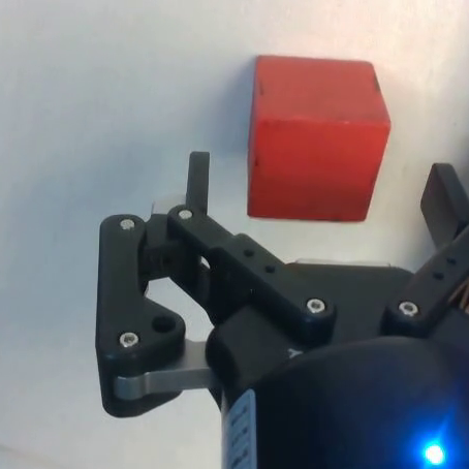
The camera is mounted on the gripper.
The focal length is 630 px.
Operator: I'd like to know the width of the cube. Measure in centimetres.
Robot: 5.1
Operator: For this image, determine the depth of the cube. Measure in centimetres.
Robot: 23.2
